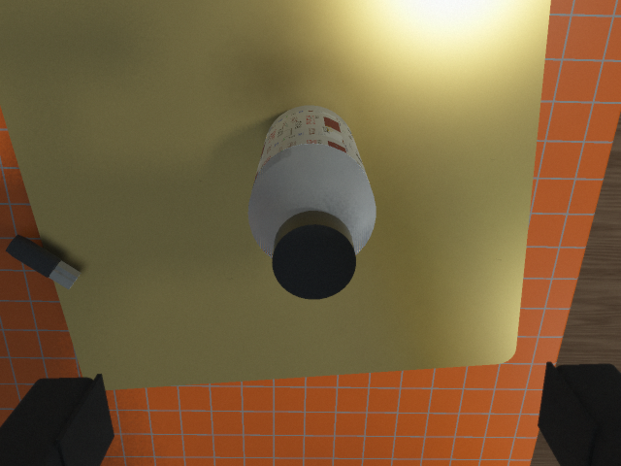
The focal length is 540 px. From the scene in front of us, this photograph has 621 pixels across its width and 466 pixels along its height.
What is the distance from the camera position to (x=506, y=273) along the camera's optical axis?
14.34 inches

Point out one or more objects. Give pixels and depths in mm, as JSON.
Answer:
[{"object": "bottle", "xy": [311, 202], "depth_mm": 204}, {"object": "plug", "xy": [42, 261], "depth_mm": 344}]

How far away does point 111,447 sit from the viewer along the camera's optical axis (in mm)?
424

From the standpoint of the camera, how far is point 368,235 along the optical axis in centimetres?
23.2

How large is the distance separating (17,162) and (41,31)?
8.1cm

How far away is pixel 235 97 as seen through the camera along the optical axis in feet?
1.032

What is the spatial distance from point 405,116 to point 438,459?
28.1 cm

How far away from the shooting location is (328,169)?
8.53 inches

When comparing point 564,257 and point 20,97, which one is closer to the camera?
point 20,97

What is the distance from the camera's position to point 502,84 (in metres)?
0.314

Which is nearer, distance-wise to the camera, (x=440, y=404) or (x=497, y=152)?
(x=497, y=152)

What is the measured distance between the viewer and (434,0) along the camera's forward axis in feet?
0.967

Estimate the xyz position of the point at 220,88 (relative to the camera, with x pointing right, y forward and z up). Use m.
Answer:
(-0.052, 0.312, 0.084)

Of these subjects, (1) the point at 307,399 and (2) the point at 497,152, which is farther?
(1) the point at 307,399

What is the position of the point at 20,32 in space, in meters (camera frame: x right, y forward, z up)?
(-0.161, 0.299, 0.111)

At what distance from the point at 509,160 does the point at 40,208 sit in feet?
0.971

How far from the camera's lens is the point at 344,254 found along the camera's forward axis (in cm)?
19.0

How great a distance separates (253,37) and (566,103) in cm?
18.7
